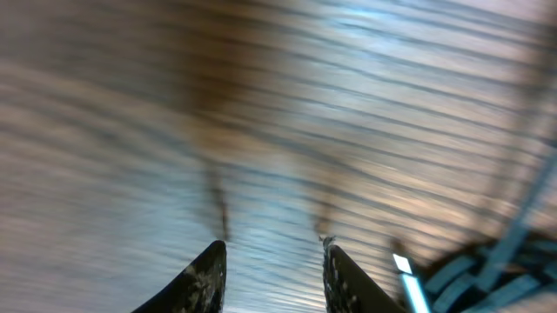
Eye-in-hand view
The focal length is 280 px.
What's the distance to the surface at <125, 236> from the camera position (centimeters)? 10.0 centimeters
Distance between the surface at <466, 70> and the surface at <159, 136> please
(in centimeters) 9.1 centimeters
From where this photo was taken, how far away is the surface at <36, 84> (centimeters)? 7.5 centimeters
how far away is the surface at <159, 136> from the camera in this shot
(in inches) 3.3 inches
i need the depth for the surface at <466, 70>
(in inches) 3.1 inches
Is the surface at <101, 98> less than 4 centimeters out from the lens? nope
